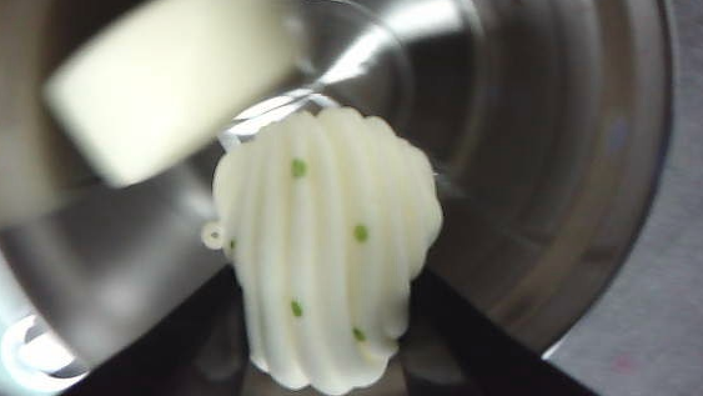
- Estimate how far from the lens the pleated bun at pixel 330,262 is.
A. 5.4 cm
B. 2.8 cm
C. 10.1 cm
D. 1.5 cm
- C.
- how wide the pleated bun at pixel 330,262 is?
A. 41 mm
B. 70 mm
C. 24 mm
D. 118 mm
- A.
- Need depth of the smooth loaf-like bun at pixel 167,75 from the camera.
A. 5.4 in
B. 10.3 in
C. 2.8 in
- A.
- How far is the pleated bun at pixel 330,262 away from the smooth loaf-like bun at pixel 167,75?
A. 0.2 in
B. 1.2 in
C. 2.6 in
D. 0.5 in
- C.
